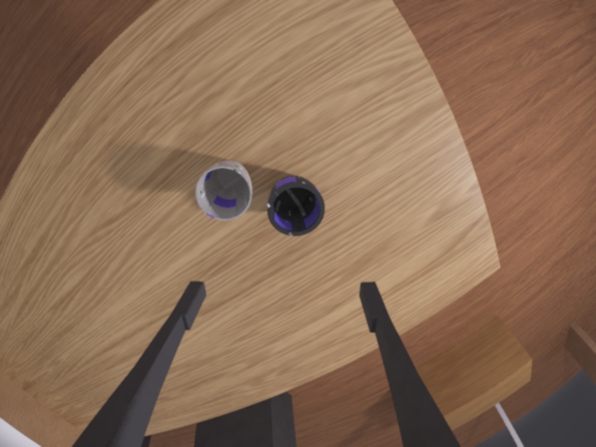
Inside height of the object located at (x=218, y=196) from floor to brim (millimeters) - 62 mm
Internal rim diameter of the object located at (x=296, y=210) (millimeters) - 49 mm
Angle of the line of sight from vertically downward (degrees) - 26°
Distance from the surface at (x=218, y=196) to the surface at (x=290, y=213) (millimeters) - 83 mm
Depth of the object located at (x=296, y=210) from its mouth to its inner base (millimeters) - 50 mm
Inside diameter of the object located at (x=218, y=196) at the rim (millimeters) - 51 mm
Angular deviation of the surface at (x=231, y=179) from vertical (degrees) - 90°
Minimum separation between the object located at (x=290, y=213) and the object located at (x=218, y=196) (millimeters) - 18 mm
